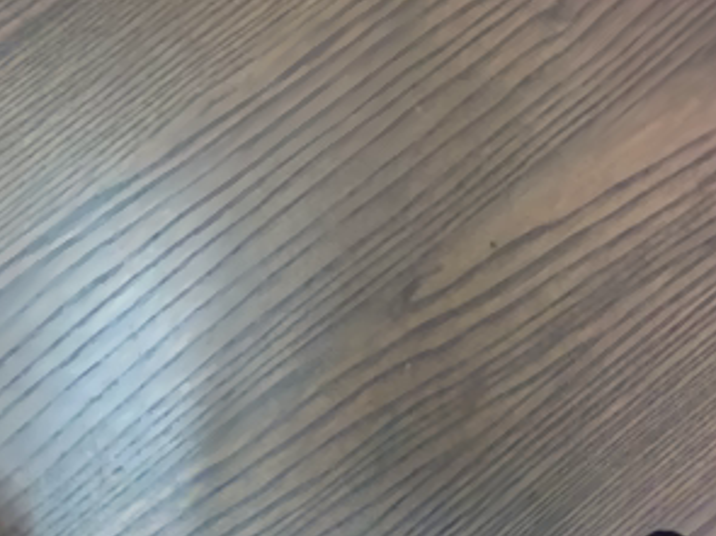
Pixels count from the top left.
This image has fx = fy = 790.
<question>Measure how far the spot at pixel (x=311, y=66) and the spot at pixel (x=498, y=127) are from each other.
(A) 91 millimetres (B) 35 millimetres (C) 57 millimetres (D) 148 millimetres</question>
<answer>A</answer>
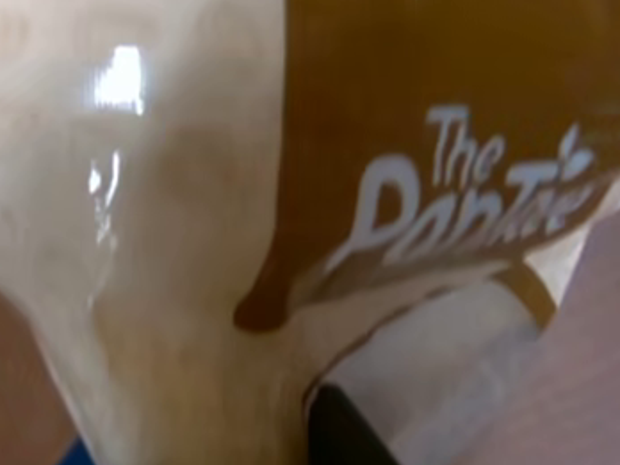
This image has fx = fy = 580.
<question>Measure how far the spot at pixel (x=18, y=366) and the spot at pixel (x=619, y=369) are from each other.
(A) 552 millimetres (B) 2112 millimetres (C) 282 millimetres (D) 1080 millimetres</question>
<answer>C</answer>
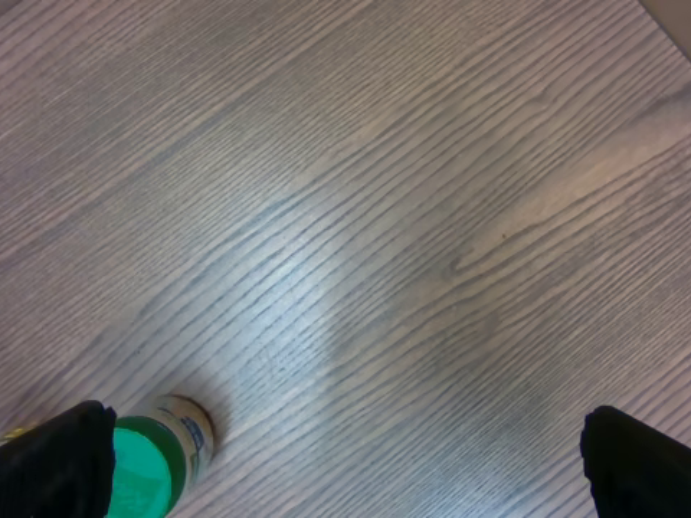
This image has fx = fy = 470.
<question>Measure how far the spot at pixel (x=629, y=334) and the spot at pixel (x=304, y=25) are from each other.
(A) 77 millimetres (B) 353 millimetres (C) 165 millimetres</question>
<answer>B</answer>
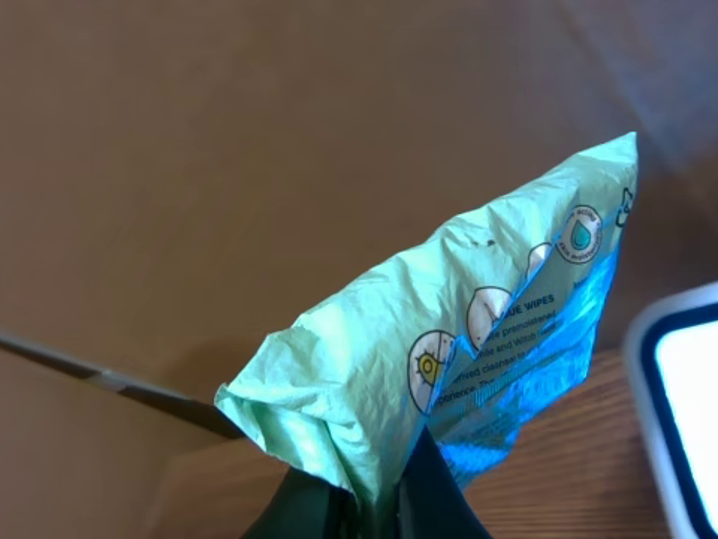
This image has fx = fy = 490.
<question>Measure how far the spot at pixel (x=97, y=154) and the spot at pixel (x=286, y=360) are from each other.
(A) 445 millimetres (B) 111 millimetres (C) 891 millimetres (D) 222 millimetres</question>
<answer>D</answer>
